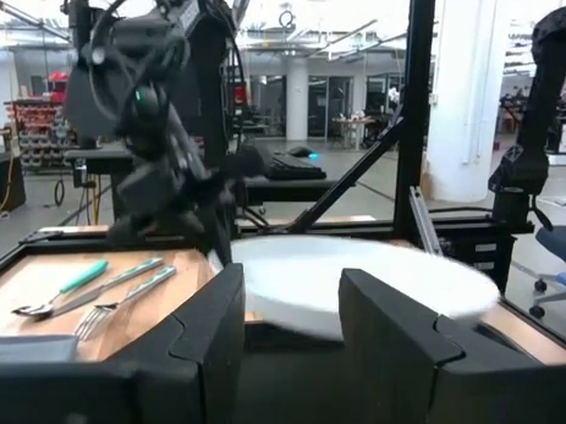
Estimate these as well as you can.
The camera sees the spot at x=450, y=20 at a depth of 363.8 cm.
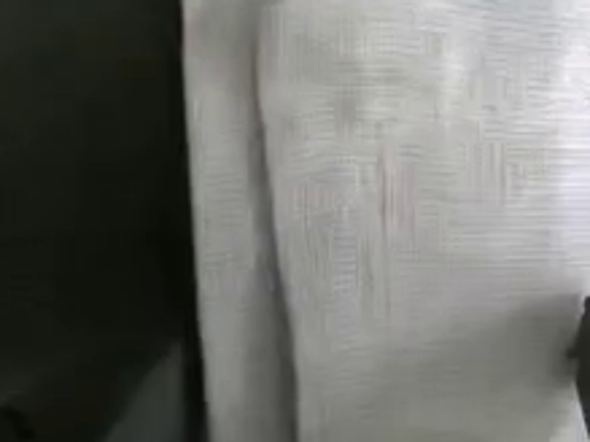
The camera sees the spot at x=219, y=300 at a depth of 9.7 cm.
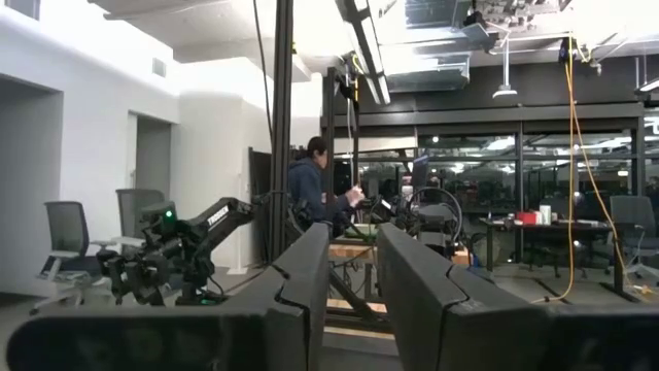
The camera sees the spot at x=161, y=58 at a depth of 418.7 cm.
